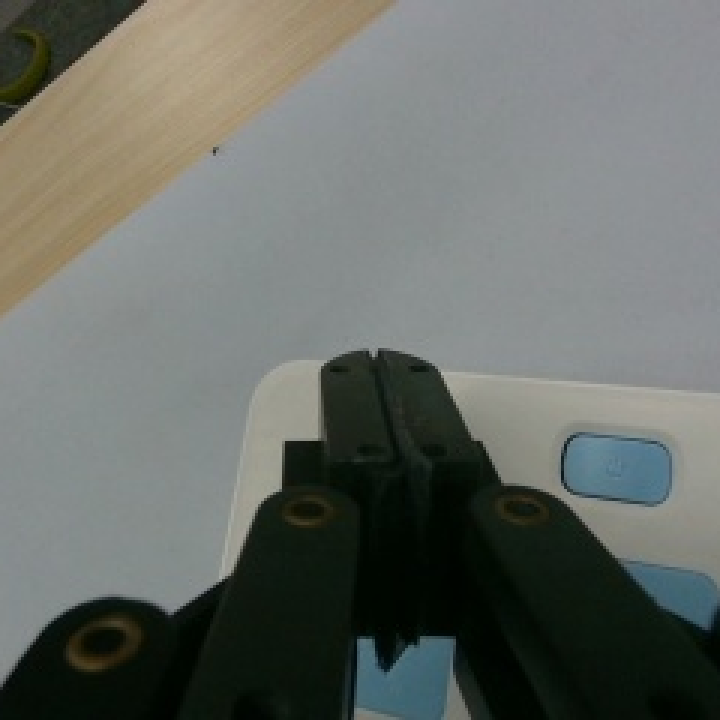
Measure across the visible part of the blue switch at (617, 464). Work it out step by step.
Real span ~ 1.1 cm
Edge pixels: (613, 500), (620, 438)
Apparent span = sqrt((620 - 613)**2 + (500 - 438)**2) = 62 px
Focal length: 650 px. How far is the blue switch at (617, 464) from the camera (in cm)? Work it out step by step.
Depth = focal length * real span / apparent span = 650 * 1.1 / 62 = 11.5 cm
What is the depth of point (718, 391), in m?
0.141
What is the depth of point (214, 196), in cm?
19.8
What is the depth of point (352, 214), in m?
0.181
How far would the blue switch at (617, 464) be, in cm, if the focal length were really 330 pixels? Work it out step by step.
Depth = focal length * real span / apparent span = 330 * 1.1 / 62 = 5.9 cm
